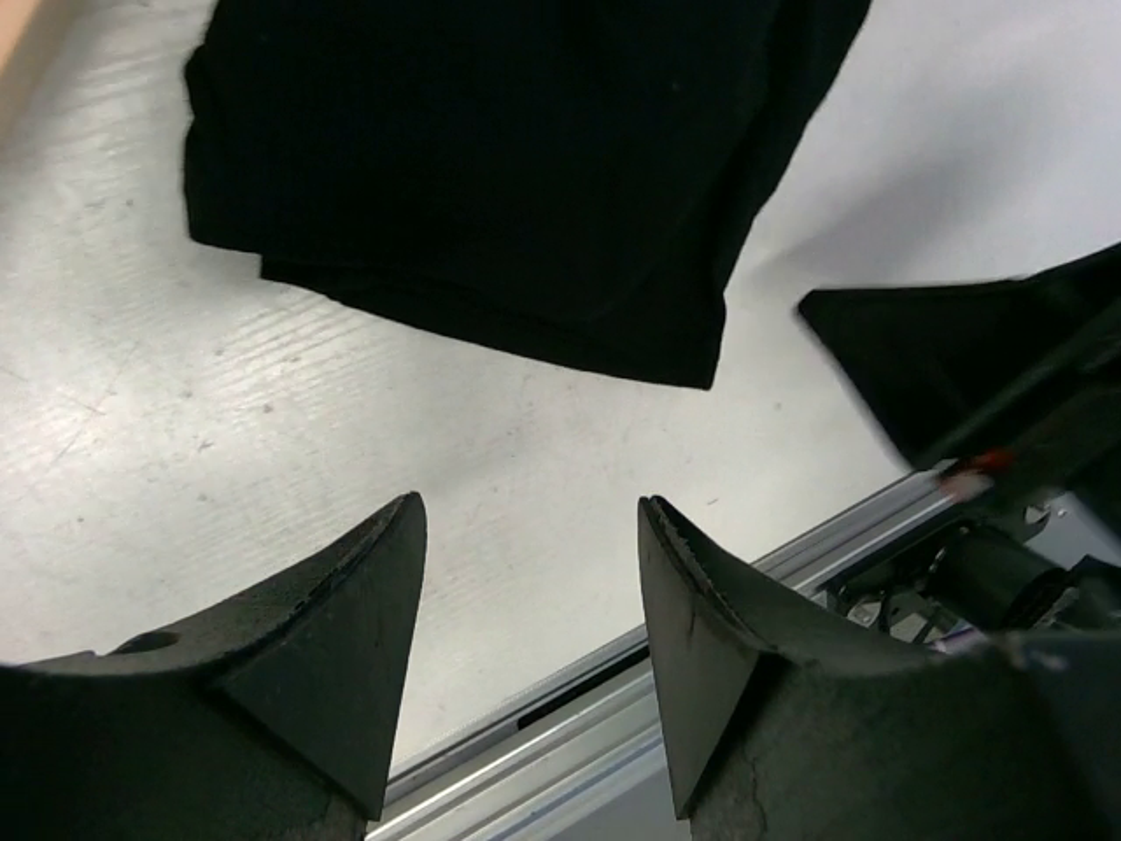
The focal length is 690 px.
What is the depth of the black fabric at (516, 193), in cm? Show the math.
True span: about 20.9 cm
Edges: (186, 193), (769, 193)
Apparent span = 769 - 186 = 583 px
Distance = focal length * true span / apparent span = 690 * 20.9 / 583 = 24.7 cm
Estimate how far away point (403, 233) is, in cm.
22.1
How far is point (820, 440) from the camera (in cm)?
36.7
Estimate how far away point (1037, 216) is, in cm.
36.6
